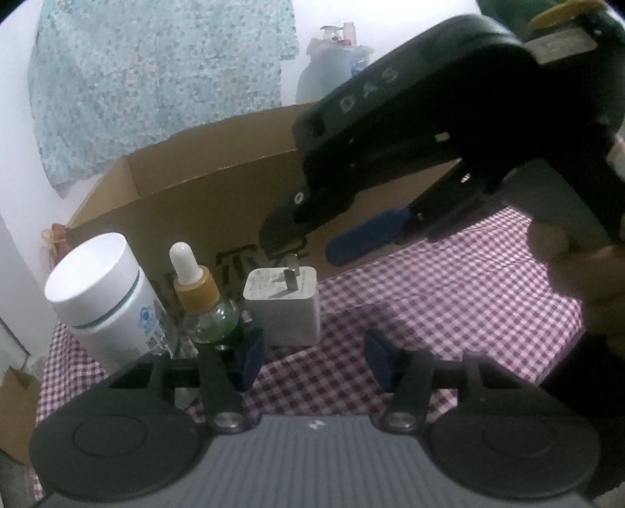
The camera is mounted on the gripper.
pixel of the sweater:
not in this picture
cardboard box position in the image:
<203, 203>
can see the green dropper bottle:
yes
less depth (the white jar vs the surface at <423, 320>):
the white jar
